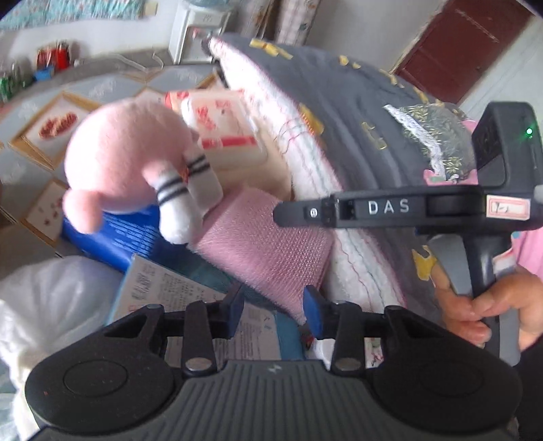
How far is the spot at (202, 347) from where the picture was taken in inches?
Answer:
2.6 inches
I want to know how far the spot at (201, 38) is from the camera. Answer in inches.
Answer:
43.3 inches
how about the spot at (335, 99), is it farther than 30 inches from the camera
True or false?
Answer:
false
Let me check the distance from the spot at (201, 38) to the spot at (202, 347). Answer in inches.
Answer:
62.9 inches
